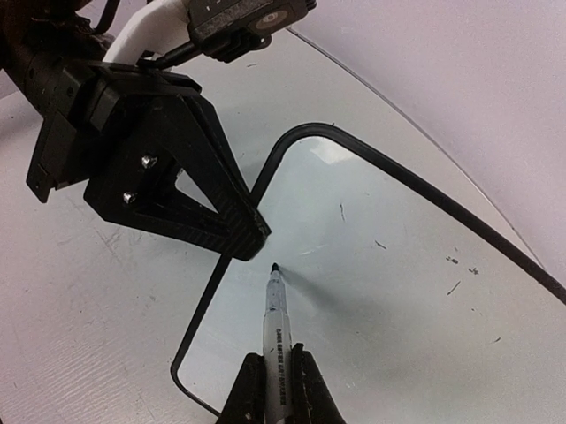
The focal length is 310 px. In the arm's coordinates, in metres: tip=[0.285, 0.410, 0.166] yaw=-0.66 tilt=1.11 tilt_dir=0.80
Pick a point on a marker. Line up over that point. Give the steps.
Marker: pixel (276, 320)
Where the gripper would land: (283, 365)
Gap right in the picture ≈ -0.001 m
Gap up in the picture ≈ 0.017 m
Picture right, in the arm's axes = (cos(yaw), sin(yaw)) = (cos(-0.66), sin(-0.66)) = (0.790, -0.613)
Picture up, in the arm's axes = (-sin(yaw), cos(yaw)) = (0.613, 0.790)
Move = gap right · picture right + gap up · picture up = -0.001 · (0.790, -0.613) + 0.017 · (0.613, 0.790) = (0.010, 0.014) m
New position = tip + move = (0.285, 0.410) + (0.010, 0.014) = (0.295, 0.424) m
Length of the move = √(0.010² + 0.014²) = 0.017 m
Lined up to begin with (within 0.02 m)? 0.017 < 0.02, so yes
